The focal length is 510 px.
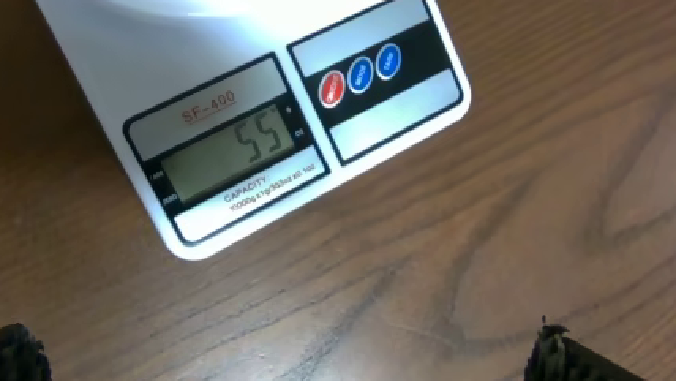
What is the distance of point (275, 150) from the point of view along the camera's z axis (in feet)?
0.687

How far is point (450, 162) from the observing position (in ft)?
0.829

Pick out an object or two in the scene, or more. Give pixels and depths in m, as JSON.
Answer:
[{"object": "scale", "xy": [256, 40], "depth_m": 0.204}]

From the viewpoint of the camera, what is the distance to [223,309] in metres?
0.217

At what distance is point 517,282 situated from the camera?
0.260m

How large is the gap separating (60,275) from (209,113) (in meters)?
0.089

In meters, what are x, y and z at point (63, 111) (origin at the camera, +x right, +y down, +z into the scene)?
(-0.113, -0.033, 0.201)

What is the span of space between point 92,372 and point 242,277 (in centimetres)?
7.1

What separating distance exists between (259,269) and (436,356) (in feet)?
0.307

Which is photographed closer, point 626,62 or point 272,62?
point 272,62

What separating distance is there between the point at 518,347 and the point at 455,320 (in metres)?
0.037

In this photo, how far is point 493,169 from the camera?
0.851 ft

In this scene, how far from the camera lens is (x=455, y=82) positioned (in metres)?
0.236

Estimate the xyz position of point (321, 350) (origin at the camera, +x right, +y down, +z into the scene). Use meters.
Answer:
(-0.008, 0.071, 0.229)

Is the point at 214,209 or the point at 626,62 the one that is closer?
the point at 214,209

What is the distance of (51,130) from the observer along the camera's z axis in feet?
0.654

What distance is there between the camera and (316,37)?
212 mm

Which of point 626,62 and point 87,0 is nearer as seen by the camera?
point 87,0
